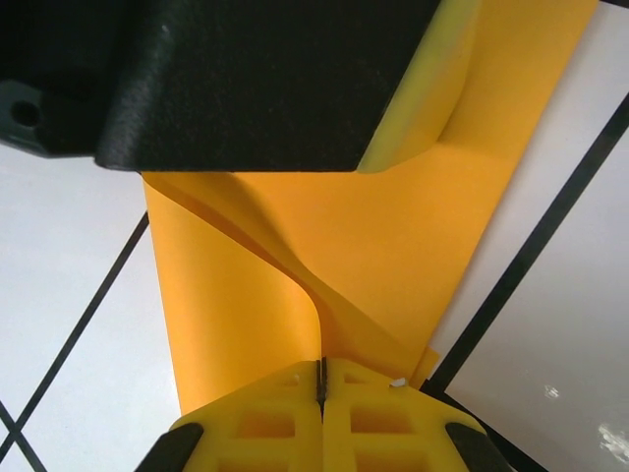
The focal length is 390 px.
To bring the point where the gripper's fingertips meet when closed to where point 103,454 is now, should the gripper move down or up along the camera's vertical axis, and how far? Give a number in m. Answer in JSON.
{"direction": "down", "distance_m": 0.032}

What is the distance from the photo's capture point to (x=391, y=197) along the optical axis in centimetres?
10.0

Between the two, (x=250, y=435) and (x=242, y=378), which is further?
(x=242, y=378)

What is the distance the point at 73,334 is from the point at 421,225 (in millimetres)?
120

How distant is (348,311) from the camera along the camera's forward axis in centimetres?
9.9

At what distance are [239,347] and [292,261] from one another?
28mm

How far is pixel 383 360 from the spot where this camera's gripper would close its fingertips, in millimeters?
16

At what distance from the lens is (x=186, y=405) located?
4.30 inches

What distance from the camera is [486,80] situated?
0.313 feet

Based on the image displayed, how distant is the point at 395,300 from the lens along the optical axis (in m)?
0.10

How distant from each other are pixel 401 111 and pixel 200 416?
0.06 meters

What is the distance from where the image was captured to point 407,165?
0.325ft

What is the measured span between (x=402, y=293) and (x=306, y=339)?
0.03 m

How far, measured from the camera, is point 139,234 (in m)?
0.13

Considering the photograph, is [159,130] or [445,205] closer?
[159,130]

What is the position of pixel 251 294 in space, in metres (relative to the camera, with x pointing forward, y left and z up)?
(0.109, 0.018, -0.015)

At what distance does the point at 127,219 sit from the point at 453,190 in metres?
0.10

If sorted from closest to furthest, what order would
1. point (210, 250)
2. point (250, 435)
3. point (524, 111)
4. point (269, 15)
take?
point (269, 15) < point (250, 435) < point (524, 111) < point (210, 250)

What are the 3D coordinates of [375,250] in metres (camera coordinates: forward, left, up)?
(0.099, -0.016, -0.003)

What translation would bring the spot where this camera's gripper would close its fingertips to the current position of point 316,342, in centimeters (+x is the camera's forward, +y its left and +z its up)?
(0.7, 0.1, 0.8)

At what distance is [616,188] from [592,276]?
0.065 feet

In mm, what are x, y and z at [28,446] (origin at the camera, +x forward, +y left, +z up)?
(130, 97, -70)

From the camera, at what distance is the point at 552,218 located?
8.6 centimetres

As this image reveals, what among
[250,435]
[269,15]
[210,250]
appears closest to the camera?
[269,15]

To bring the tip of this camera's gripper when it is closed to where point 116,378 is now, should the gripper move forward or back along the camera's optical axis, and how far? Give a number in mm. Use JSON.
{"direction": "forward", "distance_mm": 29}

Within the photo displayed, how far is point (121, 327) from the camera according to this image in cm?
12.5

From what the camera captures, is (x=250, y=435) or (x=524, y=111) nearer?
(x=250, y=435)
